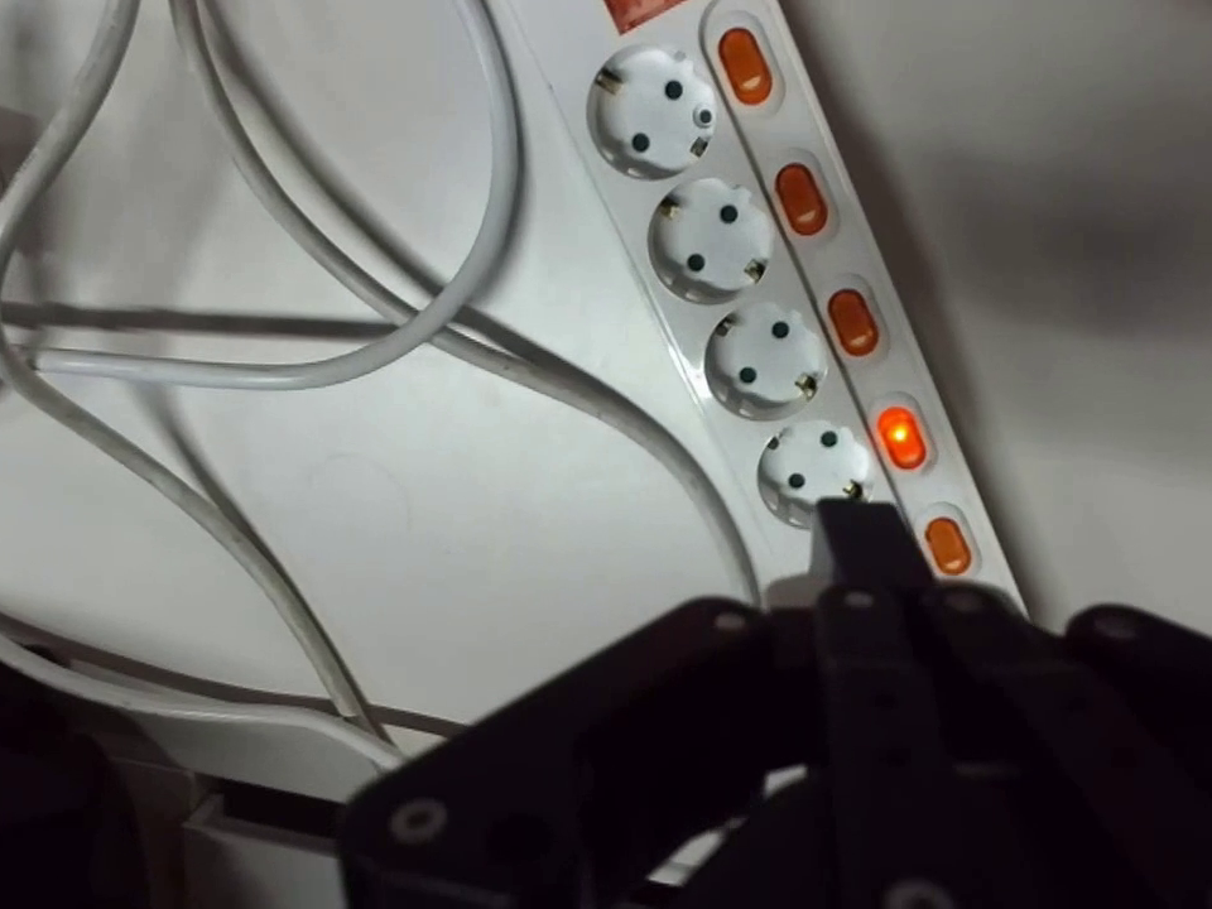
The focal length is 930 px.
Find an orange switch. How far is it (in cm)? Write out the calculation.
Position in the image: (849, 307)
Opposite edges: (840, 291), (866, 353)
Apparent span = sqrt((866 - 840)^2 + (353 - 291)^2) = 67 px
Physical span: about 2.2 cm
Distance from the camera = focal length * physical span / apparent span = 930 * 2.2 / 67 = 30.5 cm
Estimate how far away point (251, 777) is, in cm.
41.3
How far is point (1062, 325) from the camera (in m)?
0.328
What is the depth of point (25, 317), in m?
0.356
